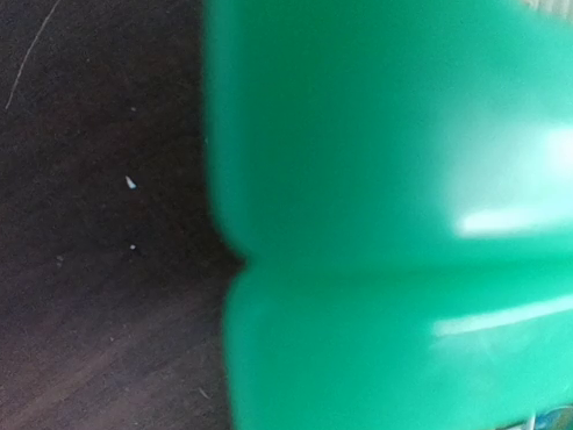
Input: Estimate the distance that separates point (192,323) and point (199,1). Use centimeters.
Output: 11.1 cm
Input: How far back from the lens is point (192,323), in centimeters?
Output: 13.5 cm
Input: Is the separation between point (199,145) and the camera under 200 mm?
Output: Yes
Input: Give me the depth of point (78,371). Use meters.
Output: 0.131 m
